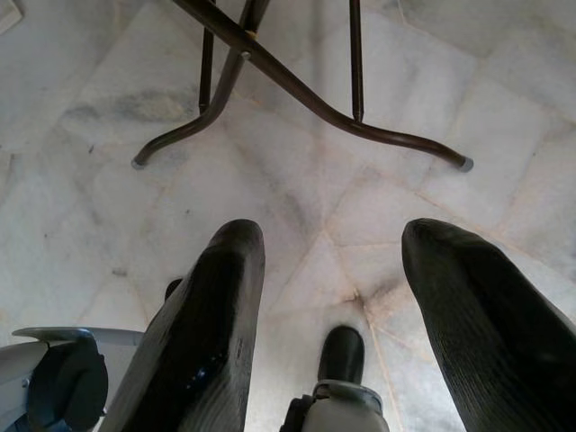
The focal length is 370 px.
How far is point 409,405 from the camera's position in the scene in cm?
59.3

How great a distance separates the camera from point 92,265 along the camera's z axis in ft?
2.39

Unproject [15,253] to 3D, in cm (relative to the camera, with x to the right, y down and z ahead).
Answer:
(-57.1, 8.3, 76.3)

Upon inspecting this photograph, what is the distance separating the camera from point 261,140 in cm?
72.3

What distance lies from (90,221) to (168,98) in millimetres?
308

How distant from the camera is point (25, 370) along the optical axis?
294 mm

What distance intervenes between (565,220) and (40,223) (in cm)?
100.8

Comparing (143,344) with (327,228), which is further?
(327,228)

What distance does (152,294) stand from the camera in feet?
2.29

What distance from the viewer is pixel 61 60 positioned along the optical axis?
0.87 metres

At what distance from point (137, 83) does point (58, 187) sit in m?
0.29

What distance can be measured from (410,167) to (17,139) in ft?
2.86

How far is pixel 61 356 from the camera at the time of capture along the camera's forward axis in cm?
31.7

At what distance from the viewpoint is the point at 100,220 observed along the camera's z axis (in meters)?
0.74

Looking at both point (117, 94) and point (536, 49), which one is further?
point (117, 94)

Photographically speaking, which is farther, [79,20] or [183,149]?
[79,20]

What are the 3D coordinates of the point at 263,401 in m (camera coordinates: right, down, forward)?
(-0.042, 0.328, 0.633)
